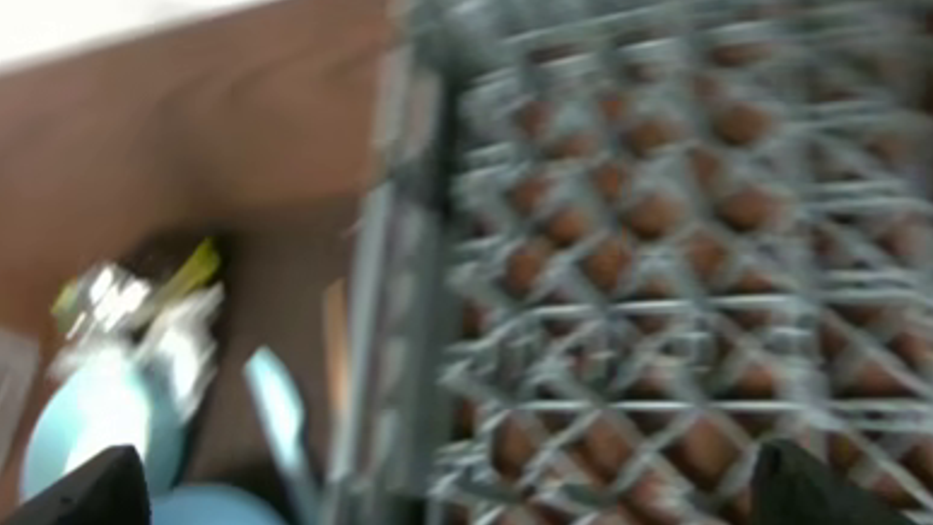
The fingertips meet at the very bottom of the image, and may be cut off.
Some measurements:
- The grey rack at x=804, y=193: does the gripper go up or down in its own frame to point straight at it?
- Down.
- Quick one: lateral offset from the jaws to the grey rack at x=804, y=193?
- Right: 18.5 cm.
